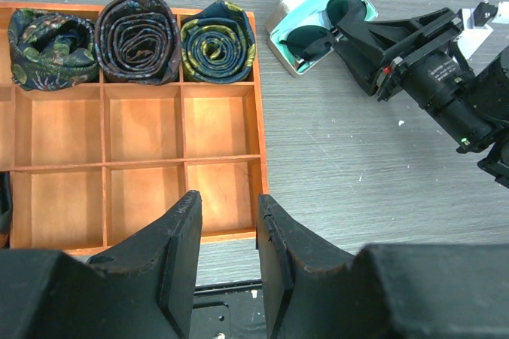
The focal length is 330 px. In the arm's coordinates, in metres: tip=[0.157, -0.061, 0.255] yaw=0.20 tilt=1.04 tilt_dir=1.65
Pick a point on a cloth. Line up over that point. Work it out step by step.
Cloth: pixel (53, 56)
Going straight down, the gripper lands at: (188, 206)
Error right in the image ≈ -0.134 m
Error up in the image ≈ 0.136 m
Image right, in the arm's axes = (cos(yaw), sin(yaw)) = (cos(0.20), sin(0.20)) = (0.980, 0.199)
Image up, in the arm's axes = (-sin(yaw), cos(yaw)) = (-0.199, 0.980)
Move = error right × image right + error up × image up = -0.134 × (0.980, 0.199) + 0.136 × (-0.199, 0.980) = (-0.158, 0.107) m
New position = tip + move = (0.157, -0.061) + (-0.158, 0.107) = (-0.001, 0.046) m
Distance to move = √((-0.158)² + 0.107²) = 0.191 m
Already lined up (within 0.02 m)? 0.191 ≥ 0.02, so no
